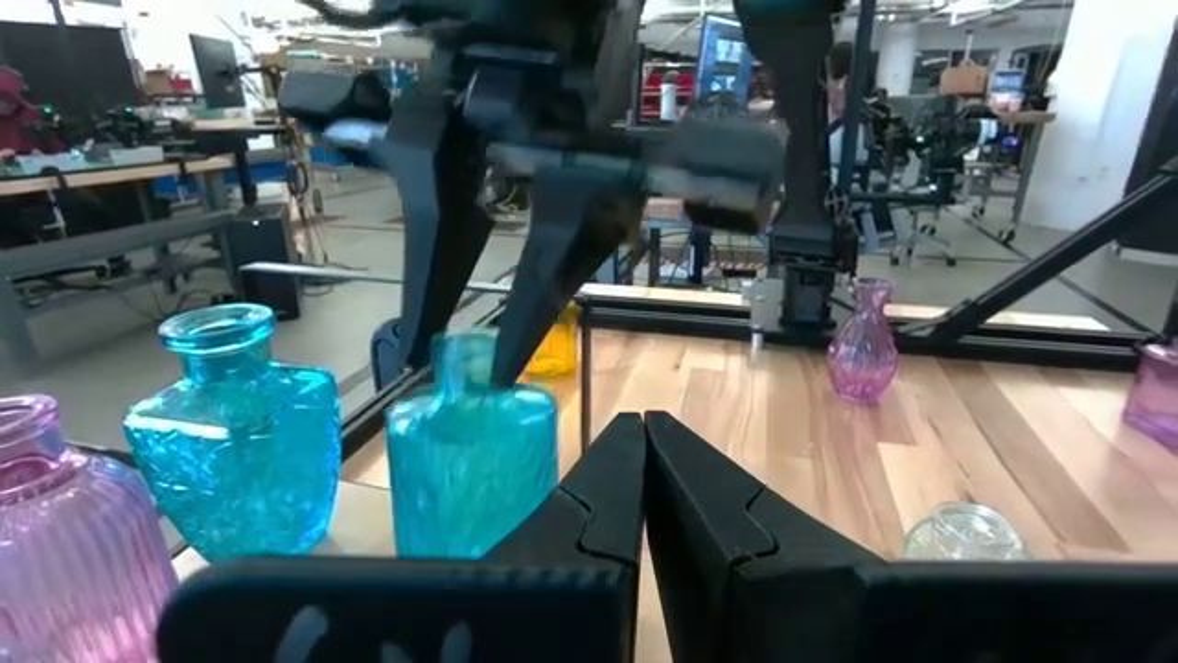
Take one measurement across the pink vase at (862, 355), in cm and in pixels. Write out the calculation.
Actual size ≈ 11.4 cm
Edges: (862, 279), (862, 402)
Size in pixels = 402 − 279 = 123 px
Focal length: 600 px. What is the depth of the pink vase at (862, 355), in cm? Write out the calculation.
Depth = focal length × actual size / size in pixels = 600 × 11.4 / 123 = 55.6 cm
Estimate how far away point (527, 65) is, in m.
0.195
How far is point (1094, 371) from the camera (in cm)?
60.7
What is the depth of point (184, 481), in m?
0.264
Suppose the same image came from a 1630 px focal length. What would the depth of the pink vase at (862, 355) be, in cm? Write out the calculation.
Depth = focal length × actual size / size in pixels = 1630 × 11.4 / 123 = 151.1 cm
